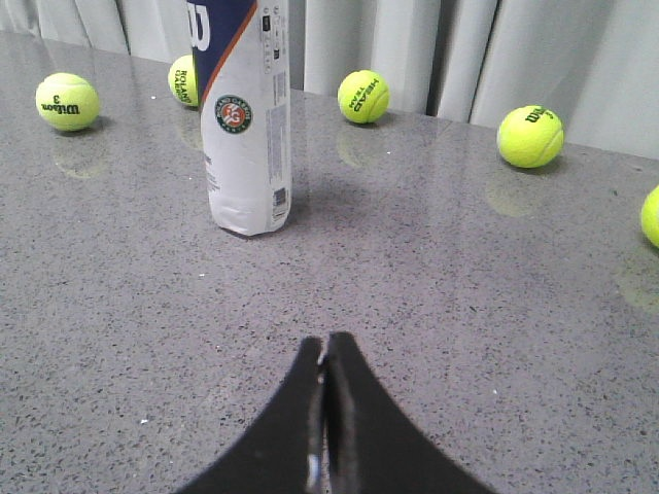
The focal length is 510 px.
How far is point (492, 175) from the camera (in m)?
0.560
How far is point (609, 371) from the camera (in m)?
0.333
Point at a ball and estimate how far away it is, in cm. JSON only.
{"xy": [529, 136], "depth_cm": 53.8}
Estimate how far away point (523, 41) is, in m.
0.603
